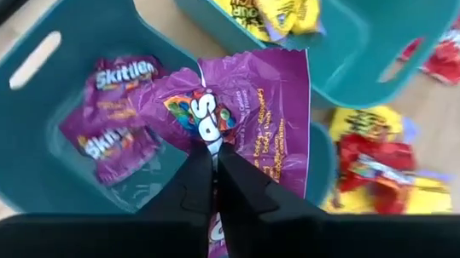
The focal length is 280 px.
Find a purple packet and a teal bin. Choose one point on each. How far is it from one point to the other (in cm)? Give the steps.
Purple packet: pixel (120, 75), depth ≈ 22.6 cm
Teal bin: pixel (387, 8), depth ≈ 24.1 cm
Gap across the image ≈ 23.8 cm
Depth gap = 24.1 − 22.6 = 1.5 cm
Distance = √(gap across the image² + depth gap²) = √(23.8² + 1.5²) = 23.8 cm
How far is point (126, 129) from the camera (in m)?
0.225
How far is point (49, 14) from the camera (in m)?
0.174
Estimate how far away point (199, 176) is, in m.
0.076
